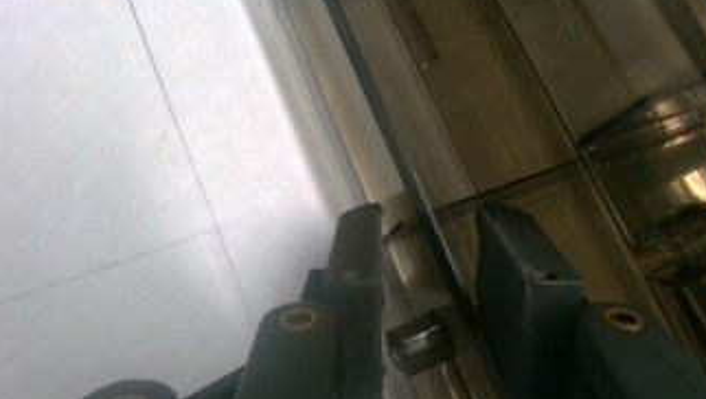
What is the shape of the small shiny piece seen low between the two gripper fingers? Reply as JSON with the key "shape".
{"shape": "cylindrical"}

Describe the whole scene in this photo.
Two dark gripper fingers reach up from the bottom of the view, on either side of the edge of a glassy or shiny panel. Pale tiled floor fills the left side, while the right side shows a brownish, reflective interior with dividing lines. A short, shiny knob-like piece sits between the fingers.

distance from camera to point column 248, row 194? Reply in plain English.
Its depth is about 11.4 cm.

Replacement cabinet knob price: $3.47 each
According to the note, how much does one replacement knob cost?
$3.47 each

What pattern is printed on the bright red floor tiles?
The floor tiles are not red; they are pale, whitish and plain, with thin dark lines between them.

